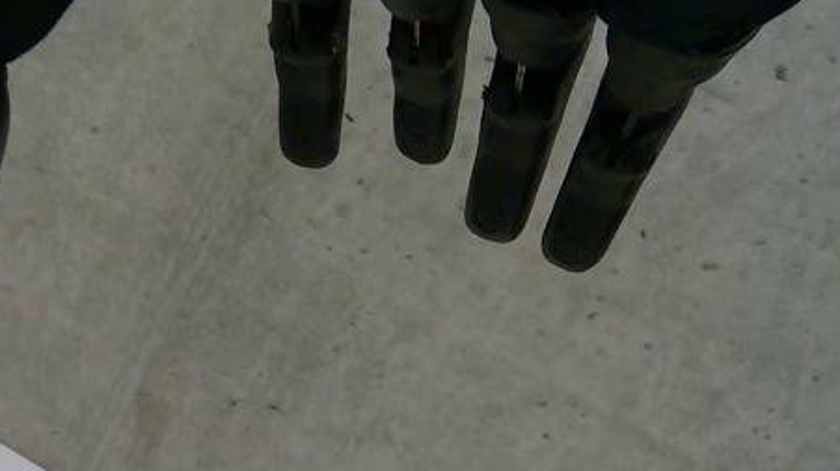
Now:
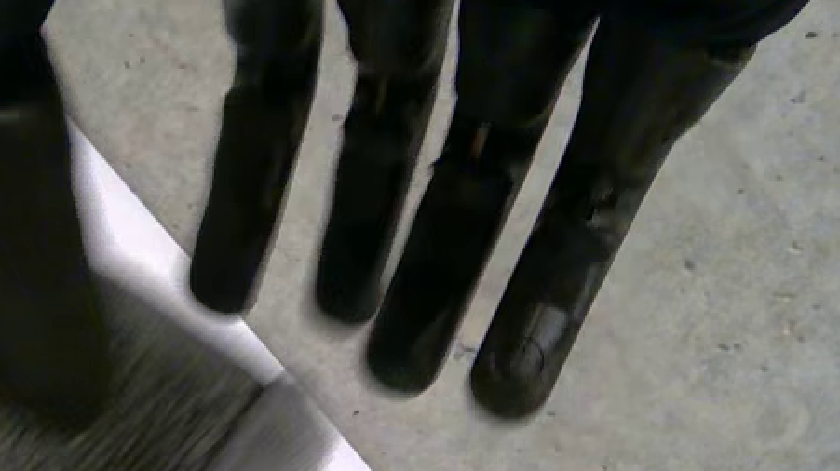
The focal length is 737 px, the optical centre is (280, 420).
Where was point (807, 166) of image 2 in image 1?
[687, 422]
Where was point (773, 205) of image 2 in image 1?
[678, 452]
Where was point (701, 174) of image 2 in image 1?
[619, 448]
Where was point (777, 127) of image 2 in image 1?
[655, 405]
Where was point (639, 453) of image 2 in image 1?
out of view
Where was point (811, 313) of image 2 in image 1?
out of view
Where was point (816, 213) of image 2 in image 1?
[709, 448]
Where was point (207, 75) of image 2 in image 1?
out of view
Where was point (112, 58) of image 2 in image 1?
out of view
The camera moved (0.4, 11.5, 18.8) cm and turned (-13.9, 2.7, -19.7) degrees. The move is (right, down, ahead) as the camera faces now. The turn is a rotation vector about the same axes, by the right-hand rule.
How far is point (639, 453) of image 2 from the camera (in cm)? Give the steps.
Same point in image 1: out of view, so can't triangulate
Estimated depth ≈ 49.1 cm
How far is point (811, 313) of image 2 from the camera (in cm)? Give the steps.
Same point in image 1: out of view, so can't triangulate
Estimated depth ≈ 44.6 cm
